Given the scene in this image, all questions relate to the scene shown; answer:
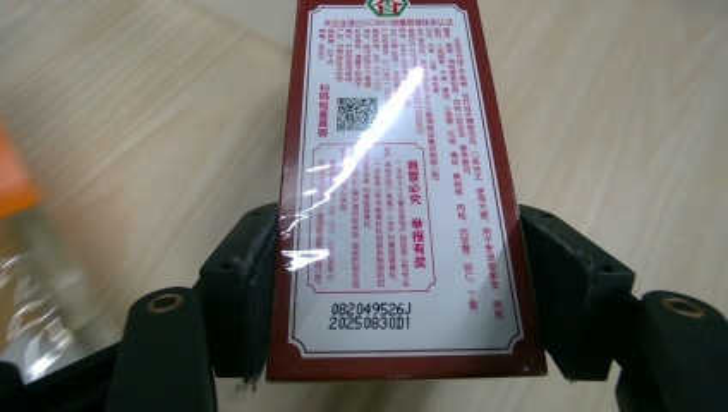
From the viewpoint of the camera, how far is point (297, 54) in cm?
9.8

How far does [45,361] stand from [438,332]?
11.3 cm

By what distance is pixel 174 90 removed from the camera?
0.170 metres

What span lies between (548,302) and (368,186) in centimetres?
4.3

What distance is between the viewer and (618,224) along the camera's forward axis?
6.21 inches

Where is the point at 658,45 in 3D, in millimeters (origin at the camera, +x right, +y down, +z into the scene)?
(156, -84, 195)

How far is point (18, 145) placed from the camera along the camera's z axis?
156 millimetres

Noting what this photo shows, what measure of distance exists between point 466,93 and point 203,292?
74 mm

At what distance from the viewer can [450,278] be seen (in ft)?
0.245

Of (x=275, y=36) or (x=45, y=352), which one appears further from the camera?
(x=275, y=36)

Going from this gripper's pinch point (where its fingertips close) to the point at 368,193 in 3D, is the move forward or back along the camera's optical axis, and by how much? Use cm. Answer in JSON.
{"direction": "back", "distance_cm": 3.0}

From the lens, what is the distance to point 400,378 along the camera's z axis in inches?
2.69

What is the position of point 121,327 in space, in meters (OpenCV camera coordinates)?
(-0.087, 0.044, 0.133)

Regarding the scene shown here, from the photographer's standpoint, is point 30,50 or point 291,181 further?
point 30,50

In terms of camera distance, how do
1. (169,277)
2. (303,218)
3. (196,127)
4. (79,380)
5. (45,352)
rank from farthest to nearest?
(196,127) > (169,277) > (45,352) > (303,218) > (79,380)

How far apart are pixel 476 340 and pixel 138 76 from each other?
18.2 centimetres

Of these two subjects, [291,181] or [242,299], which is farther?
[291,181]

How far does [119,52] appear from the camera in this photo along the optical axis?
0.574ft

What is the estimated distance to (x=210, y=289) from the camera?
0.062m

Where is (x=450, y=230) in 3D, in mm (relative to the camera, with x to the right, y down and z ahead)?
(19, 5, 79)

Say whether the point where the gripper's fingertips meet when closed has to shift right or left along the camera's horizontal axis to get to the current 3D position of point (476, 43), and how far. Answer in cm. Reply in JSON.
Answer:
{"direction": "right", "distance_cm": 2.0}

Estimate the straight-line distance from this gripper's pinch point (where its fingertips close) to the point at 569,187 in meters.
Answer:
0.096

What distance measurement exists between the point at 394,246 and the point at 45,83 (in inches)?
7.32

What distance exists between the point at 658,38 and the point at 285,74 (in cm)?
19.7

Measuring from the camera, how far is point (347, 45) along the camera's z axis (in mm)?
99

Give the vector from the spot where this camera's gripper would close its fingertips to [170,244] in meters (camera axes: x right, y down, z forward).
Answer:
(-0.086, 0.009, 0.033)

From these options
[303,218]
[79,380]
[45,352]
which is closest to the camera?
[79,380]
